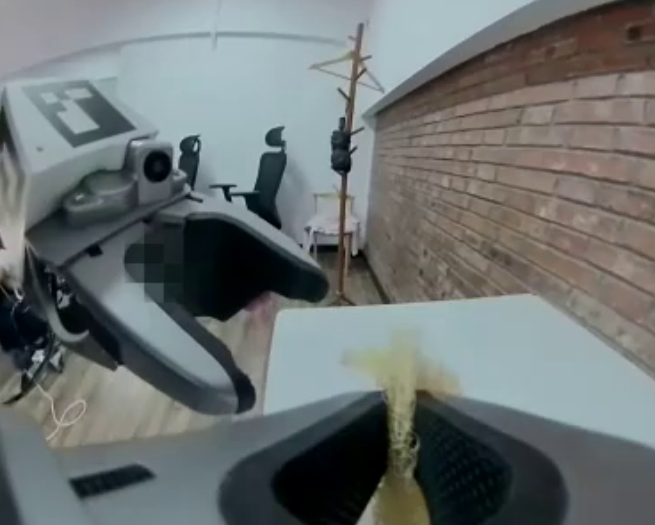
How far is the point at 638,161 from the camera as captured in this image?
249mm

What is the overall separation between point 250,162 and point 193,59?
1.16m

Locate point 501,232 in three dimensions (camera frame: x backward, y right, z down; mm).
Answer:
(-672, 508, -91)

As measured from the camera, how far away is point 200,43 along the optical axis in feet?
6.80

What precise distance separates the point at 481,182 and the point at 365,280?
1.62 m

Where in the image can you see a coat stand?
(349, 146)

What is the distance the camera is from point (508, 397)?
0.28 metres

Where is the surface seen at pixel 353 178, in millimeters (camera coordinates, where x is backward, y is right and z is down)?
(-2472, 227, -798)

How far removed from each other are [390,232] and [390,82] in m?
0.96

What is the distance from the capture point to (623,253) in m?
0.29

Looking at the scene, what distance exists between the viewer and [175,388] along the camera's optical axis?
0.09 metres

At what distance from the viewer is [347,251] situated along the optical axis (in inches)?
96.89

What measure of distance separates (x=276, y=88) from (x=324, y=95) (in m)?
0.45

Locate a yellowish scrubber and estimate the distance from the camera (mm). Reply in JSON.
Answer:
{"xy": [397, 456], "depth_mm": 88}

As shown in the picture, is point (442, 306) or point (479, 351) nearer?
point (479, 351)

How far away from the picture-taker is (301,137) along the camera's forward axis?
2418 mm

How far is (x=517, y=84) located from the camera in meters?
0.55

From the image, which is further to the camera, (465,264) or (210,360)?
(465,264)
